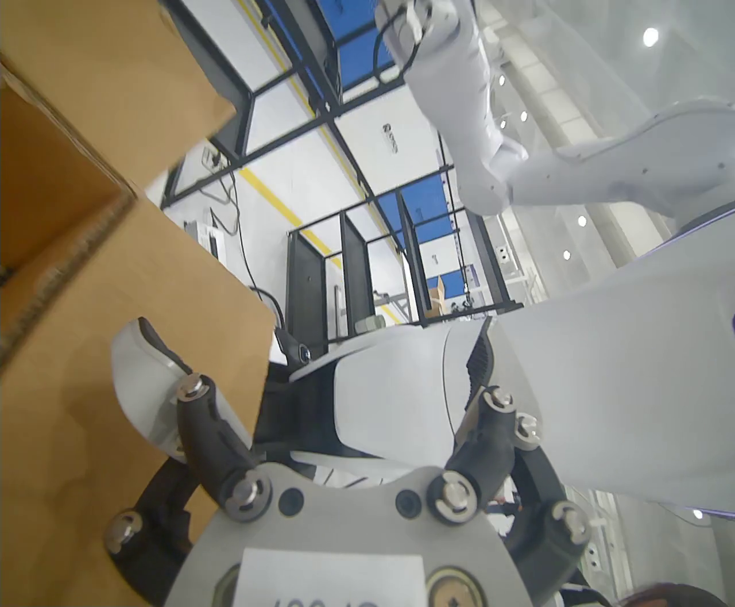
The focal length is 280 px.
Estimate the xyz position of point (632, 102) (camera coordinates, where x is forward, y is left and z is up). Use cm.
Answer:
(315.0, -364.7, 267.7)

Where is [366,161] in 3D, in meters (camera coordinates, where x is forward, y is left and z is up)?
(3.367, -0.180, 1.818)

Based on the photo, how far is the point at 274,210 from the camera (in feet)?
5.603

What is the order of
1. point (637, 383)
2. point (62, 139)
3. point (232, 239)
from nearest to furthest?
1. point (62, 139)
2. point (637, 383)
3. point (232, 239)

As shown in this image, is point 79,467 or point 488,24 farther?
point 488,24

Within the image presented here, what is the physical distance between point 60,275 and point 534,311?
16.15 inches

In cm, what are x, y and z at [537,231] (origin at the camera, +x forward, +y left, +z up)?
(372.2, -257.2, 105.9)

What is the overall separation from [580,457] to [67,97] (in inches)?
18.49

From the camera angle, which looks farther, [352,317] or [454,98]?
[352,317]

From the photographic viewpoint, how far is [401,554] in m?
0.055

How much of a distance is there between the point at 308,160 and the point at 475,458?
8.708 ft

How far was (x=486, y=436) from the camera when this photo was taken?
74 mm

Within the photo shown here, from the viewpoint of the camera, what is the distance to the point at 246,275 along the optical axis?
52.76 inches

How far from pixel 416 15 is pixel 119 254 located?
1.222ft

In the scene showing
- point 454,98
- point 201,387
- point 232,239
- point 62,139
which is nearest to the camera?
point 201,387

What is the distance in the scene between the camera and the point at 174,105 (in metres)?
0.175

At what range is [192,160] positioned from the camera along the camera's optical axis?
1131mm

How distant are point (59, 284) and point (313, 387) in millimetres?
669

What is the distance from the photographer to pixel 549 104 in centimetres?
371.5

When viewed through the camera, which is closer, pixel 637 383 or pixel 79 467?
pixel 79 467

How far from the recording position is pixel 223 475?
0.220ft

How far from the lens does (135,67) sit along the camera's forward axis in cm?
15.1

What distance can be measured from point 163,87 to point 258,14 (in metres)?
2.959
